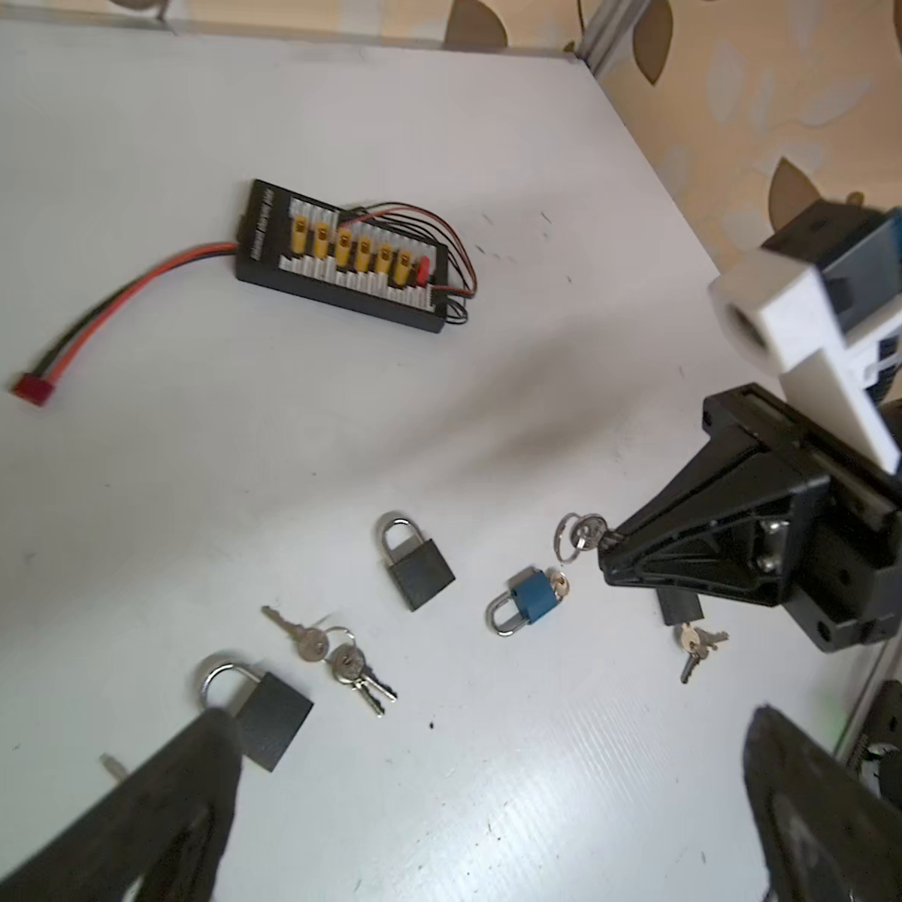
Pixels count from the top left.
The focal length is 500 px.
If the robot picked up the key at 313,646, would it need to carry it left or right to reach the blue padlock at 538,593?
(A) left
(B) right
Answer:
(B)
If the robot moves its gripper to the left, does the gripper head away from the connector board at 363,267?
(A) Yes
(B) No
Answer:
(B)
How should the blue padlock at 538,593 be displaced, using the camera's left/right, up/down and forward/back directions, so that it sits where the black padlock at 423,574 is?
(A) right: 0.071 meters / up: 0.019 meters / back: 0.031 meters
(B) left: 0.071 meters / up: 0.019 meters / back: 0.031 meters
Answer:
(B)
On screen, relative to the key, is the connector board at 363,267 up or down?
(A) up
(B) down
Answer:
(A)
